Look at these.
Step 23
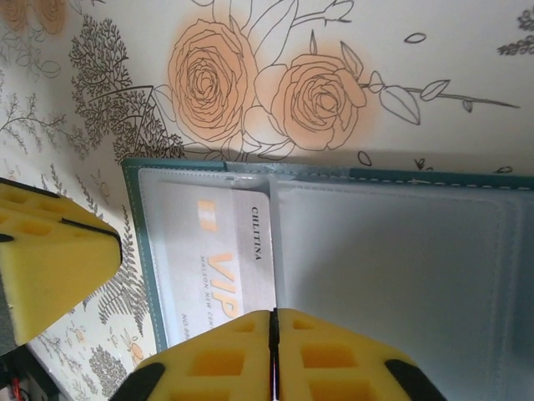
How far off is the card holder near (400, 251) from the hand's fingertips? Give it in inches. 1.6 inches
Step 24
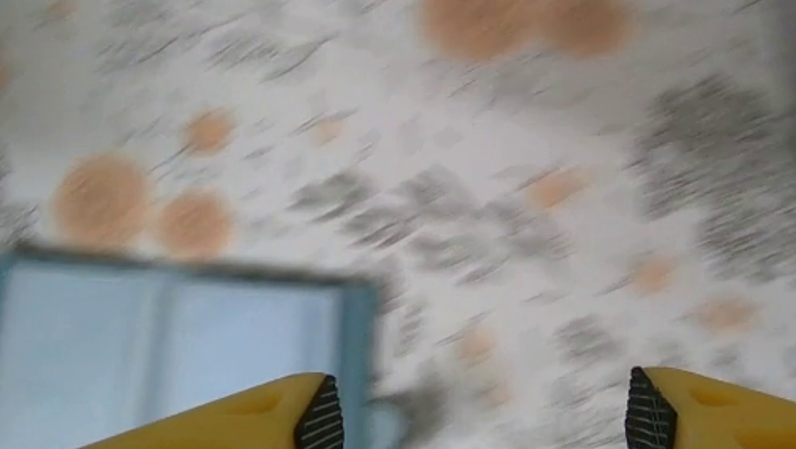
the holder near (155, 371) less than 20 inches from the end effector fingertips yes
